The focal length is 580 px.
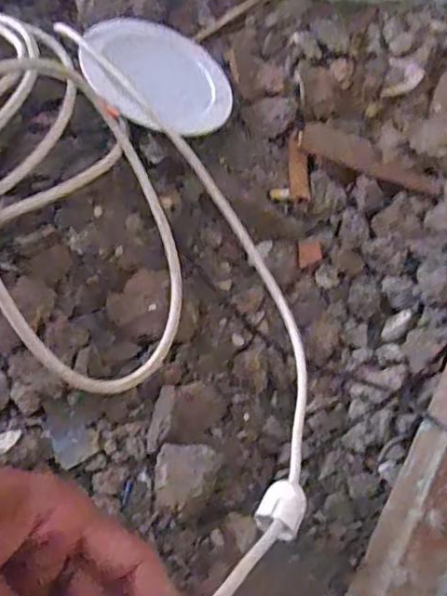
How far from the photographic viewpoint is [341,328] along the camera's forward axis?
0.639 m

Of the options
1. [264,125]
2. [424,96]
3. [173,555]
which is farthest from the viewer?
[424,96]

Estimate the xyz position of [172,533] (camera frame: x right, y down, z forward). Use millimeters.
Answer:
(-45, 209, 507)

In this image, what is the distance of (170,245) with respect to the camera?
0.615m

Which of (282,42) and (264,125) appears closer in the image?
(264,125)

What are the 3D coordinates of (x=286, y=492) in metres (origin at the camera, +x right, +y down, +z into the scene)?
(0.052, 0.162, 0.478)

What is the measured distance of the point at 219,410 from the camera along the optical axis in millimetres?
573

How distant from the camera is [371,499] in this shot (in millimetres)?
545

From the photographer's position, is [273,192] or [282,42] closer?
[273,192]

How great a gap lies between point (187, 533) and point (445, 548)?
0.218 metres

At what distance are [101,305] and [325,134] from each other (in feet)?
1.145

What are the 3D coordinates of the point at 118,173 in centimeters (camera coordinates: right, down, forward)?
(-11.5, -13.6, 64.5)

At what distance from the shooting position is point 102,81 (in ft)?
2.081

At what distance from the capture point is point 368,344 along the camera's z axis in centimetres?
63.3

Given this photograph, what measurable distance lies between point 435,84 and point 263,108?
0.813ft

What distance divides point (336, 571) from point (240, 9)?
700mm

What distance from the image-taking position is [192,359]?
586 millimetres

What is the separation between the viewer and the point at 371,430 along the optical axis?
1.872ft

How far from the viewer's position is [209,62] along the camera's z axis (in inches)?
28.43

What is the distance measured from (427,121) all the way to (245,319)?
1.184 ft

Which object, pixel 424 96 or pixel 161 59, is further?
pixel 424 96

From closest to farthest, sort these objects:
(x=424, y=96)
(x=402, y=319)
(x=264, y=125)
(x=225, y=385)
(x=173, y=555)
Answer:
(x=173, y=555), (x=225, y=385), (x=402, y=319), (x=264, y=125), (x=424, y=96)

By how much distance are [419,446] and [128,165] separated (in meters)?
0.416
